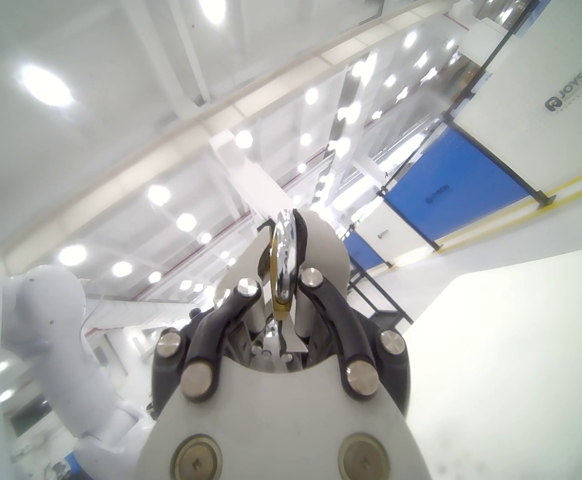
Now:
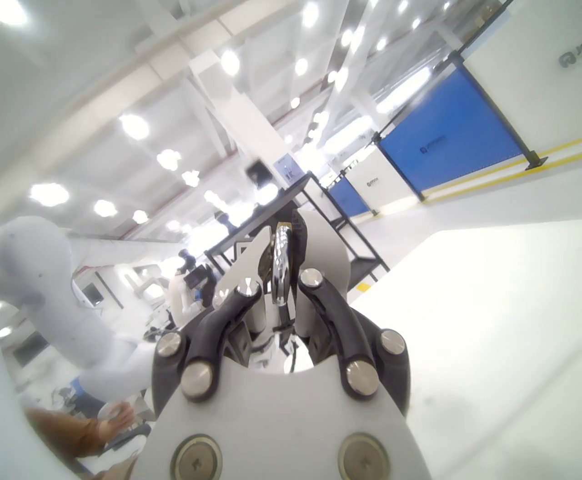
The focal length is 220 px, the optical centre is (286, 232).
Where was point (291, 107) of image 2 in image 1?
[299, 172]
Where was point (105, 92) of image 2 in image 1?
[134, 164]
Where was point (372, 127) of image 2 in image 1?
[375, 184]
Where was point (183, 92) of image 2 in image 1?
[203, 164]
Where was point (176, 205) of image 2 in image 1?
[190, 265]
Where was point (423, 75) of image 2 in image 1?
[417, 137]
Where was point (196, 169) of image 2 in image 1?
[210, 230]
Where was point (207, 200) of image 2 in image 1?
[220, 258]
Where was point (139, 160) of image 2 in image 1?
[159, 223]
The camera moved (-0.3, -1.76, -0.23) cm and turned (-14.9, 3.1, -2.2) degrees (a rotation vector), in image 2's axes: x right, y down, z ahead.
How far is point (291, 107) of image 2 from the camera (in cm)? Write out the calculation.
In image 1: (299, 172)
Lens distortion: small
Corrected for the turn = (299, 172) rotated by (14.9, -3.1, 2.2) degrees = (292, 105)
Parallax in y = 105 − 107 = -2 px, too small to triangulate
Depth ≈ 436.0 cm
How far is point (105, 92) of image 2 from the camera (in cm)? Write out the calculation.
In image 1: (134, 164)
Lens distortion: too large to triangulate
Depth ≈ 203.3 cm
